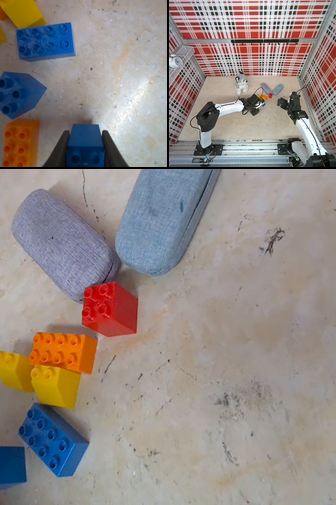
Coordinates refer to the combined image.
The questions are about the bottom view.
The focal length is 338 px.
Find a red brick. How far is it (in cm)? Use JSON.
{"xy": [111, 309], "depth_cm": 28.0}
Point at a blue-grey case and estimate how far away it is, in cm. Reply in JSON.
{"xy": [174, 181], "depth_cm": 28.7}
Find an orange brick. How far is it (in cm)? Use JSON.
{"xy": [63, 353], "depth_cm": 31.6}
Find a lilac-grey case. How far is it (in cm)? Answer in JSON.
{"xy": [64, 245], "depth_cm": 32.4}
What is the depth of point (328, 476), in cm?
21.4
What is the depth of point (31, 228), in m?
0.354
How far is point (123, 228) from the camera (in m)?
0.299
